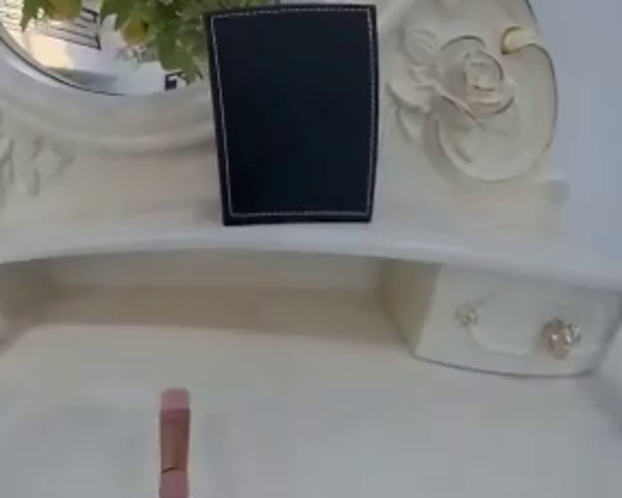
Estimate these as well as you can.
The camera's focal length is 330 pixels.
the surface at (377,466) to the surface at (70,492) straight line (inches): 6
measured depth of the surface at (70,492) (inches): 4
estimated depth of the surface at (364,72) (inches): 7
estimated depth of the surface at (16,240) (inches): 8
